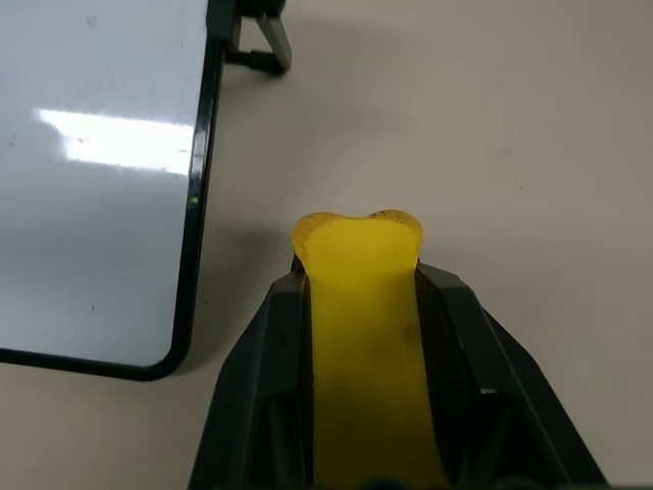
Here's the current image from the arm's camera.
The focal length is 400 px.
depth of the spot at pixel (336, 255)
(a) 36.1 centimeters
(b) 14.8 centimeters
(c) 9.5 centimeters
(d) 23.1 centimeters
c

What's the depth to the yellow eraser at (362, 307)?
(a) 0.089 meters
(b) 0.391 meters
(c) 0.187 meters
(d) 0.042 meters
a

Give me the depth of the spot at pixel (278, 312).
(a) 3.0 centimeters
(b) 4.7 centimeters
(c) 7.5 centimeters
c

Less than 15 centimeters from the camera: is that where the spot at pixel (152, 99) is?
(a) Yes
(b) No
a

